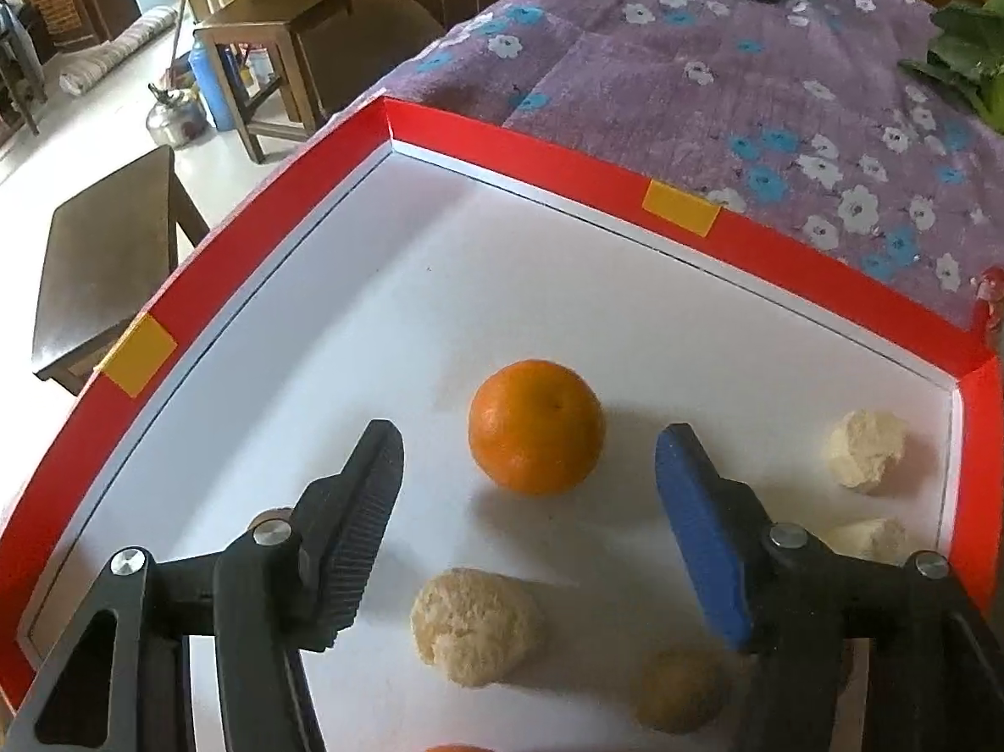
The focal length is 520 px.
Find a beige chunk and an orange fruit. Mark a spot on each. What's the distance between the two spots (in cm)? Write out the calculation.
Beige chunk: pixel (474, 622), depth ≈ 9.7 cm
Orange fruit: pixel (535, 423), depth ≈ 11.5 cm
Difference across the image ≈ 4.4 cm
Depth difference = 11.5 - 9.7 = 1.8 cm
Total distance = √(difference across the image² + depth difference²) = √(4.4² + 1.8²) = 4.8 cm
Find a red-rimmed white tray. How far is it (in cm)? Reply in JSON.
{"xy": [423, 251], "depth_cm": 17.9}
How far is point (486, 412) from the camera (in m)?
0.117
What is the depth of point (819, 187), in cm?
20.9
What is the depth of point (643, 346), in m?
0.159
